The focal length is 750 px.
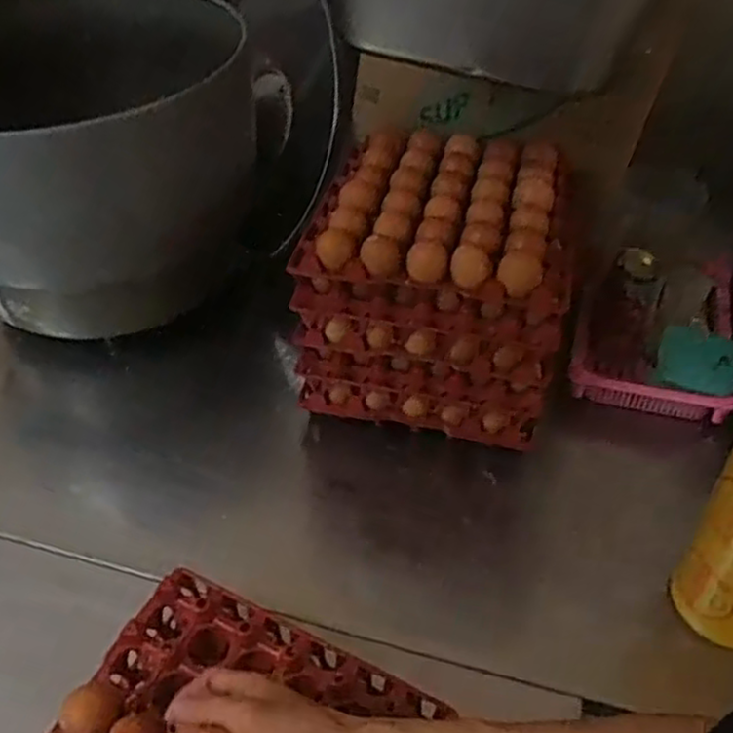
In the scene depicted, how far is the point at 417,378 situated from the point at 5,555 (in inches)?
19.35

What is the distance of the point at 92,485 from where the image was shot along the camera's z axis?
0.862 m

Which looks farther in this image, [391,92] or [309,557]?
[391,92]

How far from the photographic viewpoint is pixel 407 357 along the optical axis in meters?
0.833

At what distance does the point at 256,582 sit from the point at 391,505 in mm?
173

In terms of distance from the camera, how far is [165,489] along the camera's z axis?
2.867 ft

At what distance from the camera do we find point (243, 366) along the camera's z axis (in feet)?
3.774

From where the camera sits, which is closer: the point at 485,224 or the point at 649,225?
the point at 485,224

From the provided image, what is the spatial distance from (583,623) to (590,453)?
21.0 centimetres

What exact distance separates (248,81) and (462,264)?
45.9cm

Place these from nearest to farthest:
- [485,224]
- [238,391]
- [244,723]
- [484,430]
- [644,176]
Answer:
[244,723] → [485,224] → [484,430] → [644,176] → [238,391]

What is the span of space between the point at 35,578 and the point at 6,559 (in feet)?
0.131

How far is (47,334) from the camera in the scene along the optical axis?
1000 millimetres

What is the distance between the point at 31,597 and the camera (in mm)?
791

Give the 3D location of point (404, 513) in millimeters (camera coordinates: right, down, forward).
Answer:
(43, 167, 849)

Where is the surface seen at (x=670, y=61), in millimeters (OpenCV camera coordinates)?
(379, -381, 932)

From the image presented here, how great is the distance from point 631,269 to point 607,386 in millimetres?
165

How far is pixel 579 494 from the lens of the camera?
2.825 feet

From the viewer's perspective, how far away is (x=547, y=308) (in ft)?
2.475

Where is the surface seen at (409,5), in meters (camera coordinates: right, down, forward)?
(0.047, -0.388, 0.802)

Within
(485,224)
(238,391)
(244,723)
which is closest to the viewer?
(244,723)

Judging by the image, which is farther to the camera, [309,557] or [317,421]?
[317,421]

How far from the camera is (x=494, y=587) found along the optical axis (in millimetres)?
792
